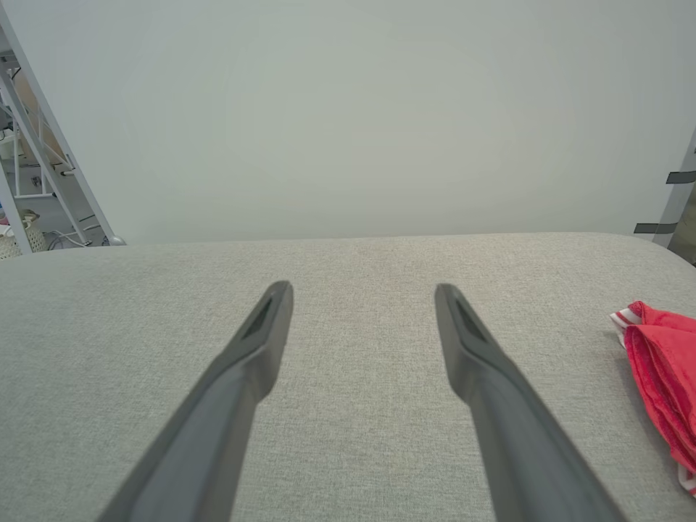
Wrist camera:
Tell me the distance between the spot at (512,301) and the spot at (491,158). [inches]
13.1
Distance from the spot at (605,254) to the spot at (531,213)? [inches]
8.8
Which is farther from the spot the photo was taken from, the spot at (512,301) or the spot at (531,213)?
spot at (531,213)
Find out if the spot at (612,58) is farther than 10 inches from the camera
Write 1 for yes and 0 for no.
1
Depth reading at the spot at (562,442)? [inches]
2.4
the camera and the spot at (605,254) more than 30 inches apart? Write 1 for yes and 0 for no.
0
